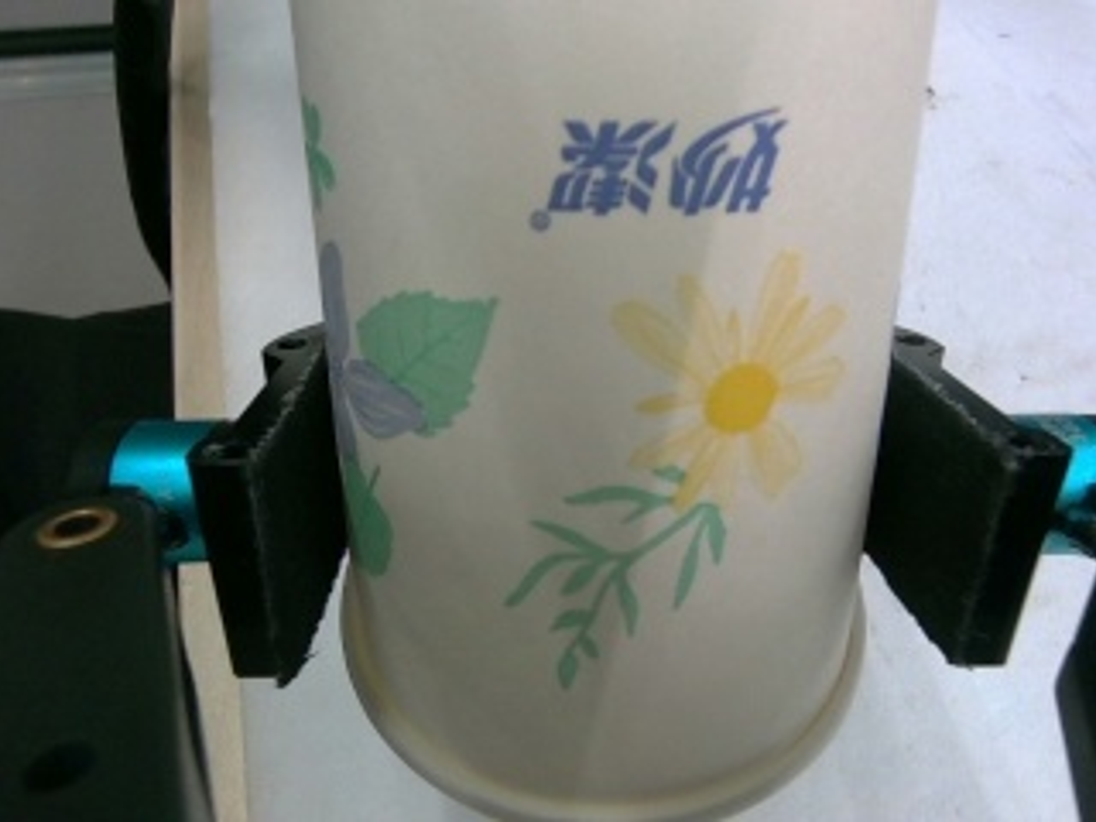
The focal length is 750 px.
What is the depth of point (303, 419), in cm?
8.8
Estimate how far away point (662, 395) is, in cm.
6.9
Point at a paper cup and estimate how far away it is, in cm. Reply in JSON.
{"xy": [611, 172], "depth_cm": 6.2}
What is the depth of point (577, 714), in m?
0.081
